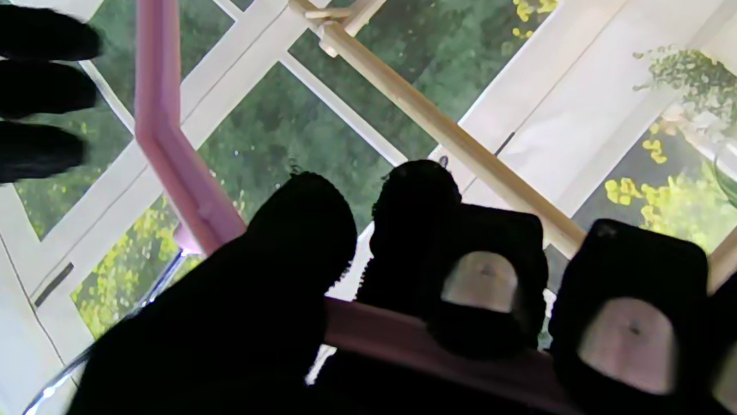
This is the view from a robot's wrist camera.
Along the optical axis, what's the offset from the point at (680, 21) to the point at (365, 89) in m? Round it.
Around 0.11 m deeper.
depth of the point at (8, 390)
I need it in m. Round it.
The camera is 0.58 m from the point at (8, 390).
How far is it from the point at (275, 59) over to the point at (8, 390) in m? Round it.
Looks like 0.48 m.
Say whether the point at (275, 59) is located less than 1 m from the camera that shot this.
Yes.
